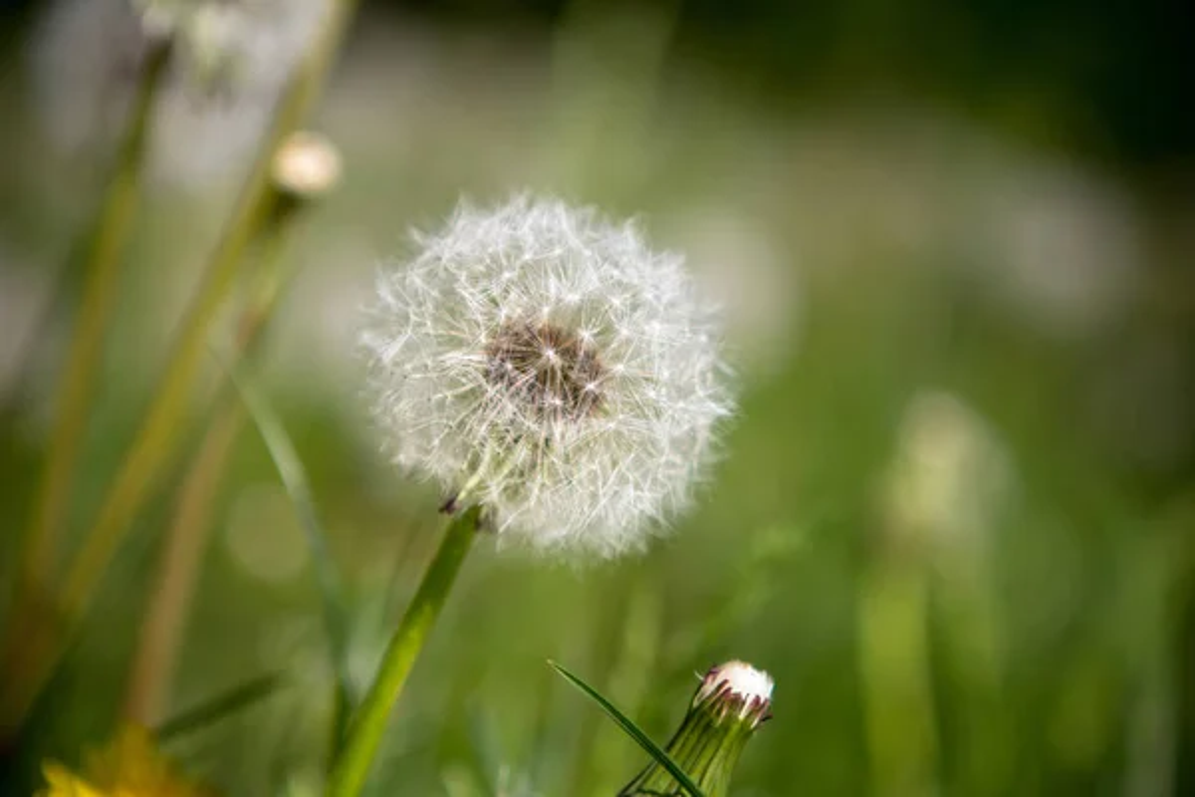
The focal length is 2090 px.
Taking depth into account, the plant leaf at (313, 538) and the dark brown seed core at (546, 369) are 0.041 m apart.
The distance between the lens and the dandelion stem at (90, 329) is 0.330 m.
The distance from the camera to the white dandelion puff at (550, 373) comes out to 0.247 m.
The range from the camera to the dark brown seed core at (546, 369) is 0.247 m.
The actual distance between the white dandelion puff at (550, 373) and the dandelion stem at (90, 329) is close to 0.112 m.
